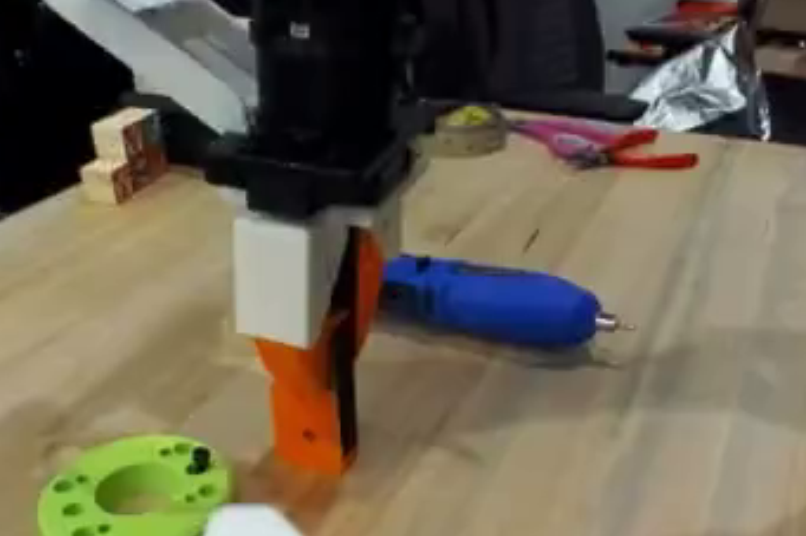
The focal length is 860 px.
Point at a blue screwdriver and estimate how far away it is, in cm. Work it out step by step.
Position in the image: (499, 305)
Edges: (501, 341), (511, 270)
Apparent size = sqrt((511 - 501)^2 + (341 - 270)^2) = 72 px
Physical size: about 4.4 cm
Distance = focal length * physical size / apparent size = 860 * 4.4 / 72 = 52.6 cm
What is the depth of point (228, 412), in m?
0.489
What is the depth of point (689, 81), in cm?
158.6
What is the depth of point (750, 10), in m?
1.855
